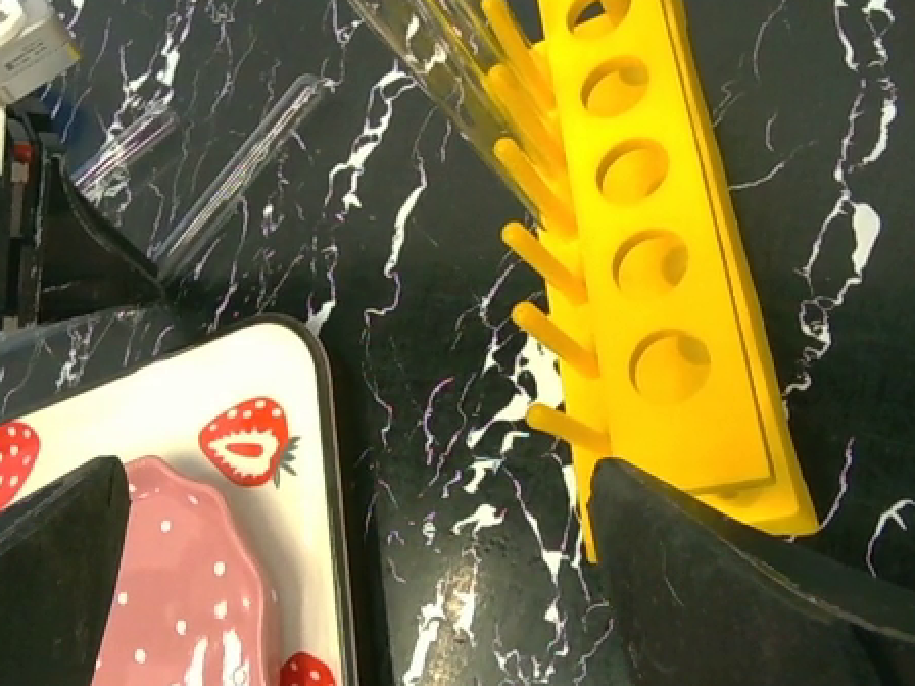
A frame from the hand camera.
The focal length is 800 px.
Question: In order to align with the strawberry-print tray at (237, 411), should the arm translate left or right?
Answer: left

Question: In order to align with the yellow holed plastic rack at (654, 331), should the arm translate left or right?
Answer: right

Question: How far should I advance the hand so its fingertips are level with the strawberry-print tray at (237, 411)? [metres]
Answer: 0.172 metres

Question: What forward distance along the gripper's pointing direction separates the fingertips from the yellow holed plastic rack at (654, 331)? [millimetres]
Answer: 71 millimetres

